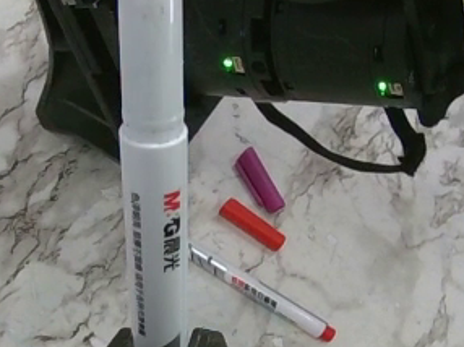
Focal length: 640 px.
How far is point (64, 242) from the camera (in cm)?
32.6
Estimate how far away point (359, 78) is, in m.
0.21
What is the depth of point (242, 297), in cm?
35.5
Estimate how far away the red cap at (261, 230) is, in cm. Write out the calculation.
Real size: about 4.1 cm
Edge pixels: (224, 204), (282, 245)
Apparent size = sqrt((282 - 224)^2 + (245 - 204)^2) = 71 px
Distance from the camera = focal length * real size / apparent size = 640 * 4.1 / 71 = 37.0 cm
